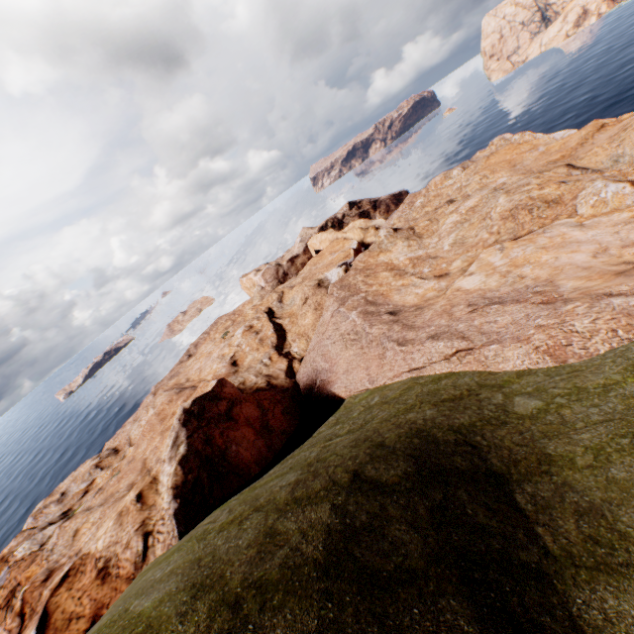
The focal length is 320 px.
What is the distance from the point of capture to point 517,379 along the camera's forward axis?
16.4 m

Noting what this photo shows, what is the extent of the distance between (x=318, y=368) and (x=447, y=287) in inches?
578

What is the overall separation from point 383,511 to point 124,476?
23.3 meters

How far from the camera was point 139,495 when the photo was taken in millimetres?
16531

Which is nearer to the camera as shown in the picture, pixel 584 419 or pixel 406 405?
pixel 584 419

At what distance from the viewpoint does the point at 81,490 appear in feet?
111

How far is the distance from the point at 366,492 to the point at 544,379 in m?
11.1

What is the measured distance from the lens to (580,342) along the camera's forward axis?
1570 cm

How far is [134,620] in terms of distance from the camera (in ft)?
24.8

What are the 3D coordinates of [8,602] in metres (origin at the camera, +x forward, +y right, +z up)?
(17.72, -17.25, -15.97)

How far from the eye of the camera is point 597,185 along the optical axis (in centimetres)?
2406

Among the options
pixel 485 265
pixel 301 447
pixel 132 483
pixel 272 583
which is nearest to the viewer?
pixel 272 583

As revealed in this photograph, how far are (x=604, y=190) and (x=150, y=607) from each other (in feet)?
111

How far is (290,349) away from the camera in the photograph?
41500 mm

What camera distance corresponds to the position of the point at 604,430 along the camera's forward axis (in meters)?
11.2

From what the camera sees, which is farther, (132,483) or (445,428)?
(132,483)

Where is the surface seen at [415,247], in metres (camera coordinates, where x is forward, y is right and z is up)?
(39.50, 12.28, 8.70)

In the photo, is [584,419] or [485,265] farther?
[485,265]

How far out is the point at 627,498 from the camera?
8773 millimetres

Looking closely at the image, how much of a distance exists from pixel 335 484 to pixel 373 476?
4.49ft

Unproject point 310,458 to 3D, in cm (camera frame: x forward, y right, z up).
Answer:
(1508, -31, -671)

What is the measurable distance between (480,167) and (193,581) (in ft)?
167

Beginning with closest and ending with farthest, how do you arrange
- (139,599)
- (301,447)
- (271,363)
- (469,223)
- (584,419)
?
(139,599), (584,419), (301,447), (469,223), (271,363)
